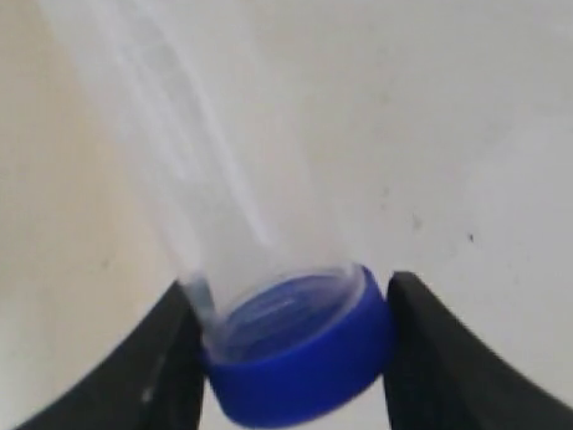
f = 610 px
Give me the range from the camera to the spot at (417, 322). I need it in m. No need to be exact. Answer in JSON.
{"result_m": 0.10}
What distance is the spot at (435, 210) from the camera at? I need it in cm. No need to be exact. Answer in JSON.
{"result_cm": 15}
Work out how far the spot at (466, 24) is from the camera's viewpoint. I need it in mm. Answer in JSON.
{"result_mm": 122}
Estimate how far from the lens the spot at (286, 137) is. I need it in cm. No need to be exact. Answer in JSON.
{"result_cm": 14}
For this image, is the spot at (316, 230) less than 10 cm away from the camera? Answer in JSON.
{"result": false}
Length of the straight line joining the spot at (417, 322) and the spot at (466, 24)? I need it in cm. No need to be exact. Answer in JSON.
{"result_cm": 6}
